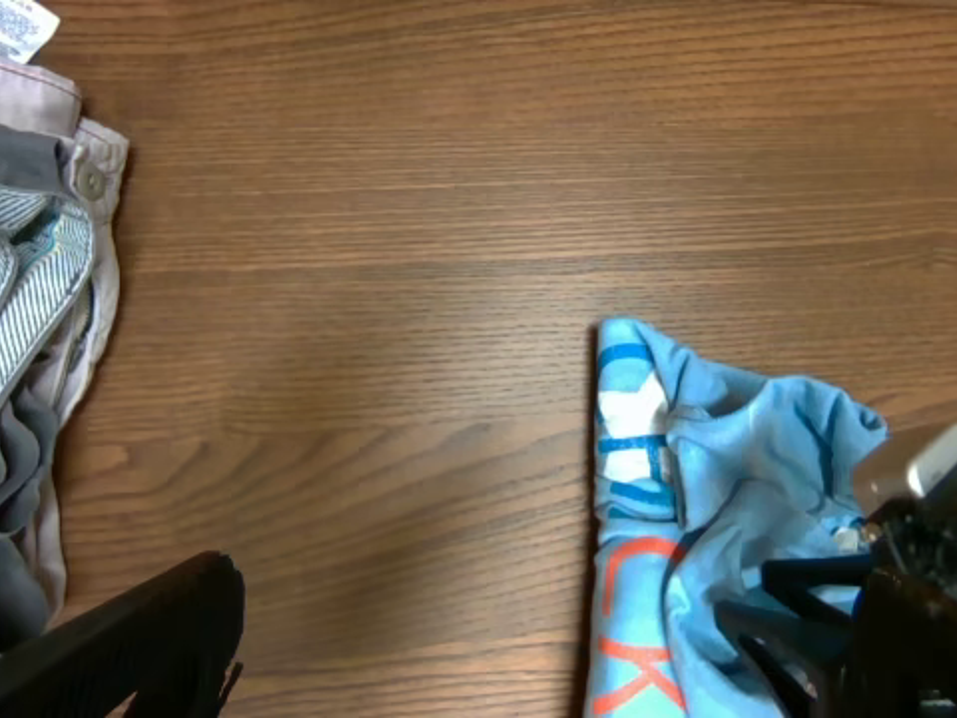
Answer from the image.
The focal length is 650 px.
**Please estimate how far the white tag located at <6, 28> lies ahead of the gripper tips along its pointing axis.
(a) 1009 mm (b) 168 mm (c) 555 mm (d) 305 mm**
(d)

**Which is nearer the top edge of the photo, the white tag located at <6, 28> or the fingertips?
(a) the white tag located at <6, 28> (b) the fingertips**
(a)

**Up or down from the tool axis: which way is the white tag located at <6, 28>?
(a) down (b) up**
(b)

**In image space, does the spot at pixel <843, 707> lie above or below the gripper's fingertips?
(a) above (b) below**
(b)

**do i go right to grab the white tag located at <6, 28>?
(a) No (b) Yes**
(a)

